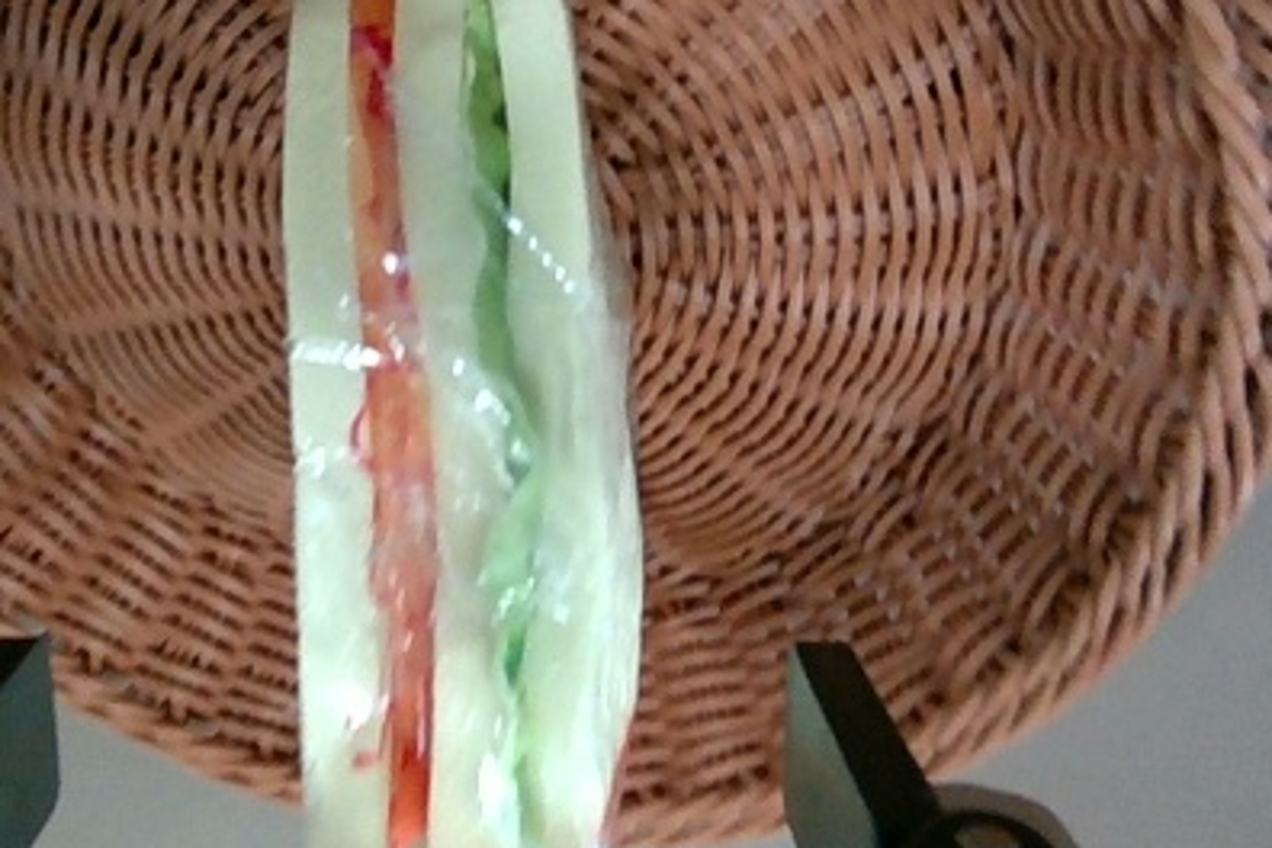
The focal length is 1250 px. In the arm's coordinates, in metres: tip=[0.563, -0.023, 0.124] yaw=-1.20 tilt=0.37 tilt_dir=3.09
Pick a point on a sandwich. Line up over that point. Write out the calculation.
Sandwich: at (451, 534)
Where the gripper would land: (470, 515)
Gap right in the image ~ -0.002 m
Gap up in the image ~ -0.002 m
Image right, in the arm's axes = (cos(yaw), sin(yaw)) = (cos(-1.20), sin(-1.20)) = (0.362, -0.932)
Image up, in the arm's axes = (-sin(yaw), cos(yaw)) = (0.932, 0.362)
Move = gap right * image right + gap up * image up = -0.002 * (0.362, -0.932) + (-0.002) * (0.932, 0.362) = (-0.003, 0.001) m
Target = tip + move = (0.563, -0.023) + (-0.003, 0.001) = (0.560, -0.022) m
Distance to move = sqrt((-0.003)**2 + 0.001**2) = 0.003 m
Lined up already (within 0.02 m)? 0.003 < 0.02, so yes
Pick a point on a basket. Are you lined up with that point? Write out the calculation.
Basket: at (1032, 110)
Where the gripper would land: (470, 515)
Gap right in the image ~ 0.091 m
Gap up in the image ~ 0.039 m
Image right, in the arm's axes = (cos(yaw), sin(yaw)) = (cos(-1.20), sin(-1.20)) = (0.362, -0.932)
Image up, in the arm's axes = (-sin(yaw), cos(yaw)) = (0.932, 0.362)
Move = gap right * image right + gap up * image up = 0.091 * (0.362, -0.932) + 0.039 * (0.932, 0.362) = (0.069, -0.071) m
Target = tip + move = (0.563, -0.023) + (0.069, -0.071) = (0.632, -0.094) m
Distance to move = sqrt(0.069**2 + (-0.071)**2) = 0.099 m
Lined up (within 0.02 m)? 0.099 >= 0.02, so no
